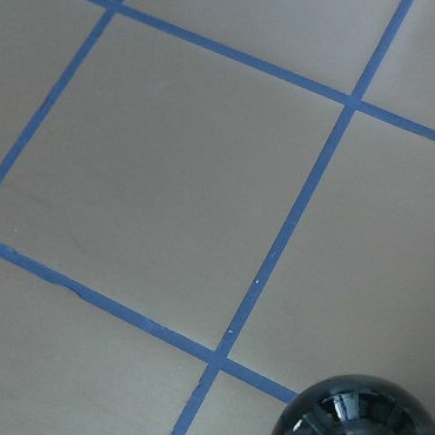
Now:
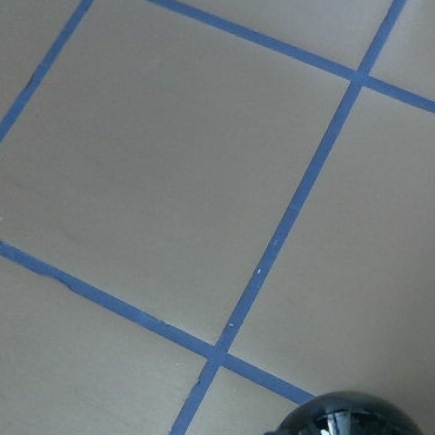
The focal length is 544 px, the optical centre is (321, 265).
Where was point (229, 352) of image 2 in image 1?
[229, 357]
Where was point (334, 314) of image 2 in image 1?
[327, 322]
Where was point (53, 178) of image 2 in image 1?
[65, 192]
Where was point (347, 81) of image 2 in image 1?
[341, 105]
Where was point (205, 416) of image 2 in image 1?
[205, 417]
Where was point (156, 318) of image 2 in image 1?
[160, 324]
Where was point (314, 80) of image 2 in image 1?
[311, 104]
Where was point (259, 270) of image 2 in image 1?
[257, 281]
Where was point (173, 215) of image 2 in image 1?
[177, 228]
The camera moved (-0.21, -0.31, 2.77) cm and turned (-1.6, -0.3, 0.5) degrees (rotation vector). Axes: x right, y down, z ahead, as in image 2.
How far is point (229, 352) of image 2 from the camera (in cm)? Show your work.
Match in image 1: (229, 357)
Lens distortion: small
Without the rotation = (229, 357) rotated by (1.6, 0.3, -0.5) degrees = (233, 342)
Shift in y = 342 − 352 = -10 px
Pixels from centre = 342 − 265 = 77 px
Depth = (focal length × move down − pixels from centre × move ahead) ÷ shift = (544 × (-0.31) − 77 × 2.77) ÷ (-10) = (-168.64 − 213.29) ÷ (-10) = -381.93 ÷ (-10) = 38.2 cm
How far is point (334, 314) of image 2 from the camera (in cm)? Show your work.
Match in image 1: (327, 322)
Lens distortion: small
Without the rotation = (327, 322) rotated by (1.6, 0.3, -0.5) degrees = (330, 307)
Shift in y = 307 − 314 = -7 px, too small to triangulate
Depth ≈ 38.7 cm
